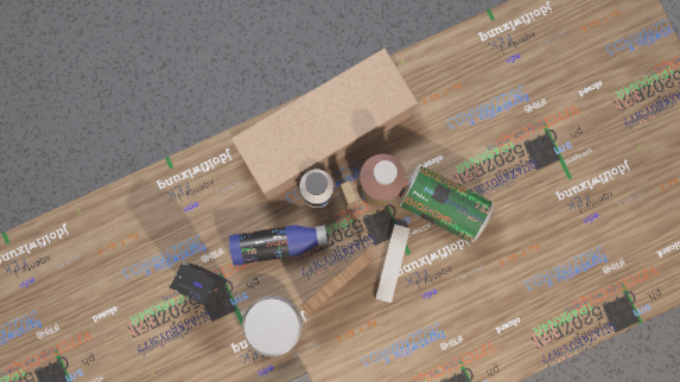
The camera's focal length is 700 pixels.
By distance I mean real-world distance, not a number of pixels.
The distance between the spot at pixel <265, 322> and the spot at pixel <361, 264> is 16.4 centimetres.
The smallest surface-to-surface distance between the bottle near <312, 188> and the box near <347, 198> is 0.9 centimetres.
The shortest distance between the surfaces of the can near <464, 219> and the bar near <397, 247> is 2.3 centimetres.
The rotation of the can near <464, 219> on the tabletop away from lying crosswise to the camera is 27°.
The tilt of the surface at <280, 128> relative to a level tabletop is 0°.
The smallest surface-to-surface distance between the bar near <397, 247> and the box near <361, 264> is 2.0 centimetres.
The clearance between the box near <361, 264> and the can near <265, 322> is 1.1 centimetres.
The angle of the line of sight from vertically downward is 7°.
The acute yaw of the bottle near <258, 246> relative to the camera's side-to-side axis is 9°.
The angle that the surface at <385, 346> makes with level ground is 0°.
